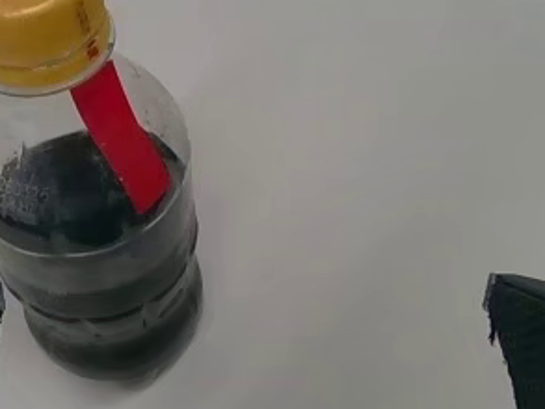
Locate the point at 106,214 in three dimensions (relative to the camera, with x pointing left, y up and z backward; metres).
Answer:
(0.037, -0.002, -0.162)

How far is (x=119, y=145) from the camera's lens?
0.506 feet

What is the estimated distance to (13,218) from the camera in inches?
6.31

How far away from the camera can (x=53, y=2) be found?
0.124m

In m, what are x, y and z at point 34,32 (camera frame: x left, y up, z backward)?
(0.041, 0.030, -0.125)

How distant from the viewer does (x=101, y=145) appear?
15.2 cm

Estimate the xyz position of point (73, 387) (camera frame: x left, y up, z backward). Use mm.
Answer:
(66, -61, -235)

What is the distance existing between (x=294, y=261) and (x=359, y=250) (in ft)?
0.079

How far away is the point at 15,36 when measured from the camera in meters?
0.124

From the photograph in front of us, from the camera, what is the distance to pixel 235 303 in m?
0.256

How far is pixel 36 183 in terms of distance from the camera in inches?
6.13

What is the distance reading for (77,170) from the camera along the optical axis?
15.5 centimetres

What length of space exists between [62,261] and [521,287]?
104mm

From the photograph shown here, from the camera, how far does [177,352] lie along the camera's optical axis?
24.4cm
